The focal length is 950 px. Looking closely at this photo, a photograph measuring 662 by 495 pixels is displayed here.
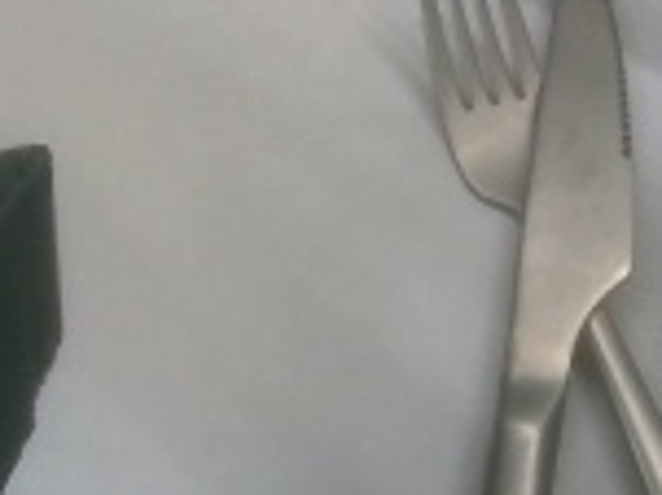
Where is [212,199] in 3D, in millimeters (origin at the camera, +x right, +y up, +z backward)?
(-25, 11, -203)

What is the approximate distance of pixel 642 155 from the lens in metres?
0.20

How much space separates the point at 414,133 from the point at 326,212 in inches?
1.08

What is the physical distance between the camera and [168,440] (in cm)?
17.7

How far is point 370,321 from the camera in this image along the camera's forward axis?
0.19 metres

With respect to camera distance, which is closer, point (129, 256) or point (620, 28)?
point (129, 256)

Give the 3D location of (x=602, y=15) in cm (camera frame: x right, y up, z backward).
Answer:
(6.1, 5.3, -21.4)

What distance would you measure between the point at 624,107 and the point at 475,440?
0.08 meters

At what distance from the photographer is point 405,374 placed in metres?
0.18

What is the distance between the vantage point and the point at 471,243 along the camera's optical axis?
0.639 ft

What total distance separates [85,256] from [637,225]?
113 millimetres

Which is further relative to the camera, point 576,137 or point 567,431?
point 576,137

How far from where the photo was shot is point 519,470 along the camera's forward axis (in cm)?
16.6

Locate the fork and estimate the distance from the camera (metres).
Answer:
(475, 63), 0.217 metres

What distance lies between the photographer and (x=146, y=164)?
8.18 inches

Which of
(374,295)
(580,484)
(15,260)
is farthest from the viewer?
(374,295)

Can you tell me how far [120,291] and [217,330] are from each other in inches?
0.87

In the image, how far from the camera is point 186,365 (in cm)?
18.4
